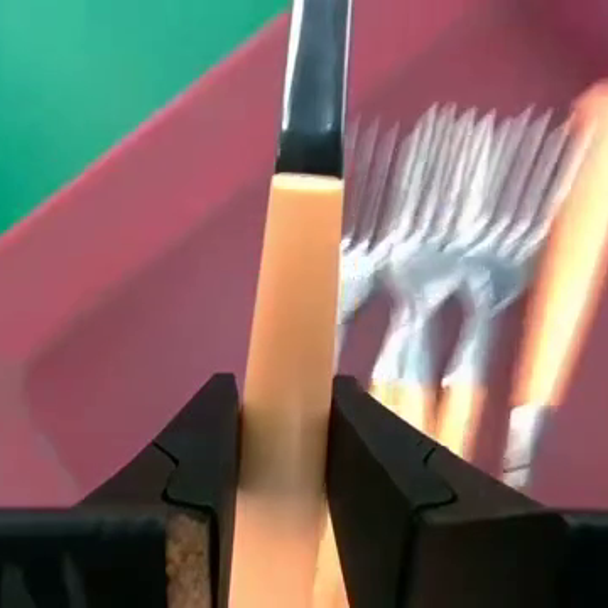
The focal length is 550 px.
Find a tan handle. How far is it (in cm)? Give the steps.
Pixel: (293, 331)
Endpoints: (244, 389), (330, 395)
Size in the image = √((330 - 244)² + (395 - 389)²) = 86 px
Real size ≈ 1.5 cm
Depth = focal length × real size / size in the image = 550 × 1.5 / 86 = 9.6 cm
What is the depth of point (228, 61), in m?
0.151
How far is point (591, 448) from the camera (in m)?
0.183
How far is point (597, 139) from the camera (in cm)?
19.1
